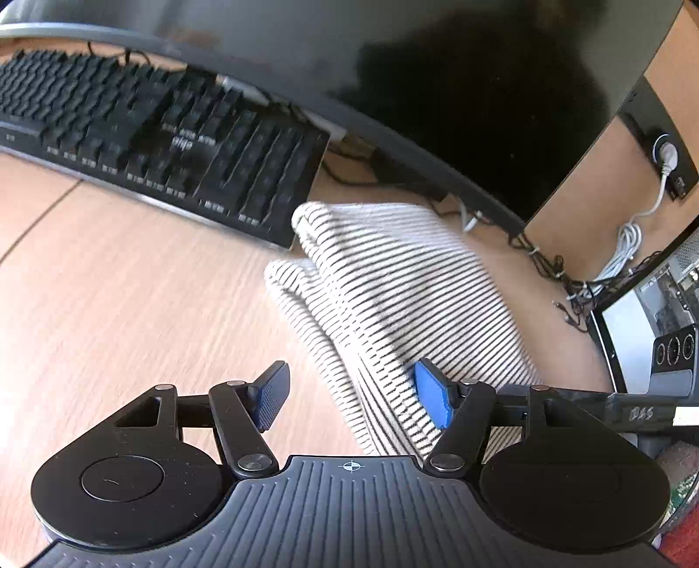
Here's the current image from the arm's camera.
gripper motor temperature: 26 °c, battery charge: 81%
Tell me the distance between the wooden desk at column 109, row 306 and the dark monitor at column 437, row 88. Give it in centimeters. Use a full sentence. Answer: The segment joining the wooden desk at column 109, row 306 and the dark monitor at column 437, row 88 has a length of 27.9 centimeters.
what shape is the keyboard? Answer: it's a long rectangle.
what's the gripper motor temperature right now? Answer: 26 °c
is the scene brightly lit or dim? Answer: brightly lit
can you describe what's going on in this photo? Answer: a gripper with blue pads on its fingers is reaching over a light wood-toned desk, around a striped fabric item. a black keyboard and a big switched-off screen sit behind it, with some cables and a plug off to the right.
